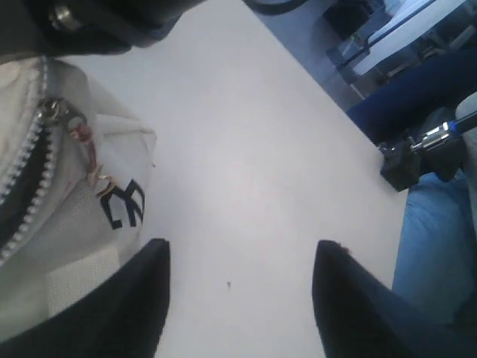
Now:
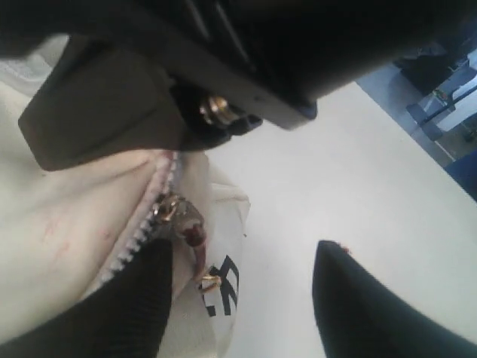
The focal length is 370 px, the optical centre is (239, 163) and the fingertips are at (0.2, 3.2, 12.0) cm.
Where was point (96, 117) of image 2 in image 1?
out of view
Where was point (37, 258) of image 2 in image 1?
out of view
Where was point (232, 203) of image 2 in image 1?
[137, 135]
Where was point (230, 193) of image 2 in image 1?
[135, 126]
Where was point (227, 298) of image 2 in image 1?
[133, 213]
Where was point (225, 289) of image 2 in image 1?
[130, 205]
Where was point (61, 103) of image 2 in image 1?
out of view
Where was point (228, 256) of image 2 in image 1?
[134, 180]
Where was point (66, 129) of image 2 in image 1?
out of view
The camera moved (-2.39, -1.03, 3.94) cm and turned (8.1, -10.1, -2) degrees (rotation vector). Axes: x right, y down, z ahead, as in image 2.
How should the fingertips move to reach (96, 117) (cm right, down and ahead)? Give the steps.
Match in image 1: out of view, so can't triangulate
Depth by eye ≈ 10.1 cm
Right of the camera = (x − centre x) × depth / focal length = (96 − 239) × 10.1 / 370 = -3.9 cm
Down from the camera = (y − centre y) × depth / focal length = (117 − 163) × 10.1 / 370 = -1.3 cm
From the fingertips = (right, down, depth) − fingertips = (-3.9, -1.3, 10.1) − (0.2, 3.2, 12.0) = (-4.1, -4.5, -1.9) cm
Between the fingers? no
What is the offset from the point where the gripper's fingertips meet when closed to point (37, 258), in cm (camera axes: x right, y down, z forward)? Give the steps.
Match in image 1: out of view, so can't triangulate
Depth by eye ≈ 11.6 cm
Right of the camera = (x − centre x) × depth / focal length = (37 − 239) × 11.6 / 370 = -6.3 cm
Down from the camera = (y − centre y) × depth / focal length = (258 − 163) × 11.6 / 370 = 3.0 cm
From the fingertips = (right, down, depth) − fingertips = (-6.3, 3.0, 11.6) − (0.2, 3.2, 12.0) = (-6.5, -0.2, -0.4) cm
Between the fingers? no
